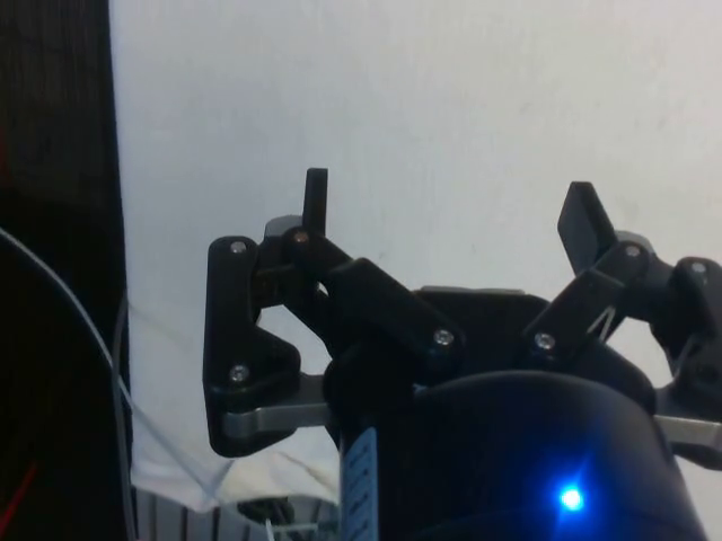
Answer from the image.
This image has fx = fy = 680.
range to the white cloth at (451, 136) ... 52.4 centimeters
